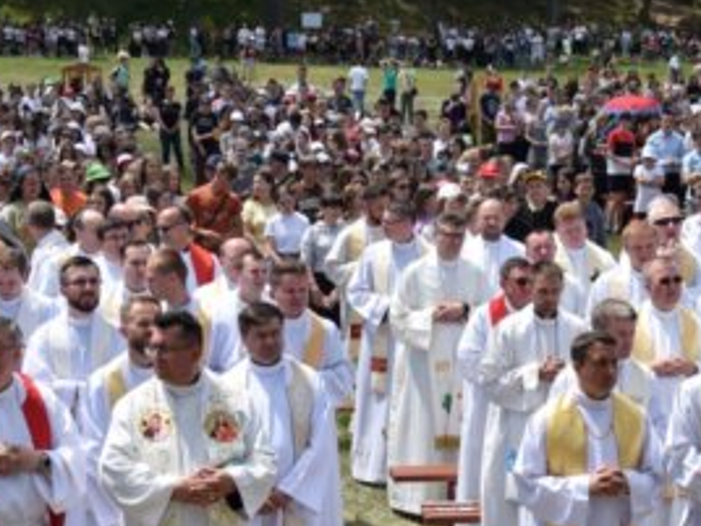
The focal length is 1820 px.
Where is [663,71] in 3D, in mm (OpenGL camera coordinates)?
(10012, 6118, -57897)

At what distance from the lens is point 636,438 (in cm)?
827

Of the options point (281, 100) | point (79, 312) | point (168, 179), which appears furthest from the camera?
point (281, 100)

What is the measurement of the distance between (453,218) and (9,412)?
550 cm

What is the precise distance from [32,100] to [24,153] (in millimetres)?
7576

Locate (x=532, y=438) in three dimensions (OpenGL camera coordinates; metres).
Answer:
(0.83, -0.80, -8.26)

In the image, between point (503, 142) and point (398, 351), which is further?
point (503, 142)

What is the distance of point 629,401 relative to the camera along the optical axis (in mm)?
8310

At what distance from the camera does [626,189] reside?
2703 cm

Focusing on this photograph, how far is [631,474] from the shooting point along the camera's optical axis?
8147mm

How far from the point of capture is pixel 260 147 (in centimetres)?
2916

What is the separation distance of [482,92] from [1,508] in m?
27.3

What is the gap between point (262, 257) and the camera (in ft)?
38.1

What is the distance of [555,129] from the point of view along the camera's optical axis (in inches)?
1204

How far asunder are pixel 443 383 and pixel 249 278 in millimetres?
2287

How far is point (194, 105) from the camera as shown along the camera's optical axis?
105ft

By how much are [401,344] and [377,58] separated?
43.2 meters

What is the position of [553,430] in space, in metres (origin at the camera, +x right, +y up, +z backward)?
(0.92, -0.76, -8.21)

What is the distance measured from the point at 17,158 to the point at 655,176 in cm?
887

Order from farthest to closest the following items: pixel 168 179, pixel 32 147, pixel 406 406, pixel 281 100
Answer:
1. pixel 281 100
2. pixel 32 147
3. pixel 168 179
4. pixel 406 406

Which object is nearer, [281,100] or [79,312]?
[79,312]

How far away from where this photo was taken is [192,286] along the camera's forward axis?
1308 cm

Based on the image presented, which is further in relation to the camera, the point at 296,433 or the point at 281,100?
the point at 281,100
